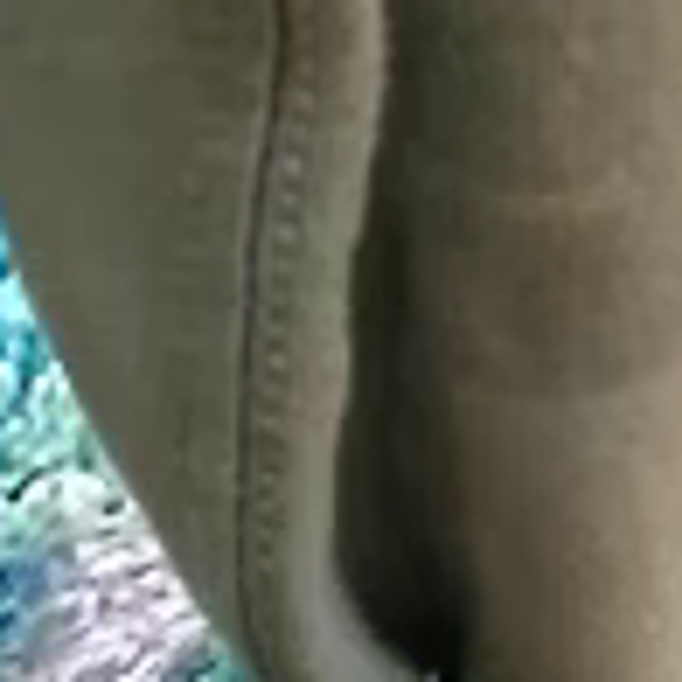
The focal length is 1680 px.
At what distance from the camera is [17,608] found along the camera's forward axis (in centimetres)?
18.0

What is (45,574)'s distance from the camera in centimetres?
18.0

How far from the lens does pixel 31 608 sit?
18.1 cm

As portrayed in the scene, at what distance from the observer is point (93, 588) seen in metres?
0.183
